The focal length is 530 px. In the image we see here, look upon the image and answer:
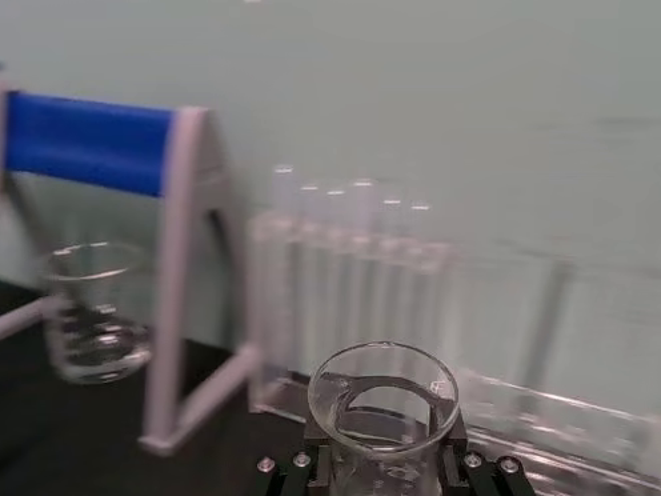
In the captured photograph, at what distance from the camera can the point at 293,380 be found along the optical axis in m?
0.526

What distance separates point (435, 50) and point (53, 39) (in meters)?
0.397

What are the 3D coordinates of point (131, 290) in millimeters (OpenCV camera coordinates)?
(-189, 40, 509)

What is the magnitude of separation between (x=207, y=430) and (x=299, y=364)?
120mm

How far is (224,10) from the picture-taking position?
1.495 ft

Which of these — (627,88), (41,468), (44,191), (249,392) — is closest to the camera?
(627,88)

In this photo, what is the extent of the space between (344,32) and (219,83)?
5.20 inches

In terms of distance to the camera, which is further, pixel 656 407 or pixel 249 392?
pixel 249 392

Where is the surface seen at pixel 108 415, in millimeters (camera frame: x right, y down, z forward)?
(-198, 150, 477)

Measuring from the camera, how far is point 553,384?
1.413ft

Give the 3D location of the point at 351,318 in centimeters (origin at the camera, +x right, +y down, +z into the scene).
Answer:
(2.0, 6.7, 50.2)

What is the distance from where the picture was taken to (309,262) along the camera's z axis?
499 mm

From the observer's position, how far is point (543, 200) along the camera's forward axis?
389mm

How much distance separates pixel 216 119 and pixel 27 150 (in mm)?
164

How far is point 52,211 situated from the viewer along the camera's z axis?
0.646 meters

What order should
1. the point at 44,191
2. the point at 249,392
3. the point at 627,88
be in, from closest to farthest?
the point at 627,88
the point at 249,392
the point at 44,191

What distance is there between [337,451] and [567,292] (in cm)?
31.9

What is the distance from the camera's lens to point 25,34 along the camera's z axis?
56.3cm

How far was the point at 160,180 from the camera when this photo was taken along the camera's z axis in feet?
1.366

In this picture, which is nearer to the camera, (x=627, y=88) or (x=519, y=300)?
(x=627, y=88)

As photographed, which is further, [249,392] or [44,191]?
[44,191]

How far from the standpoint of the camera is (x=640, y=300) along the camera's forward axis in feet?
1.245

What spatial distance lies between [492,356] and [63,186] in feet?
1.673
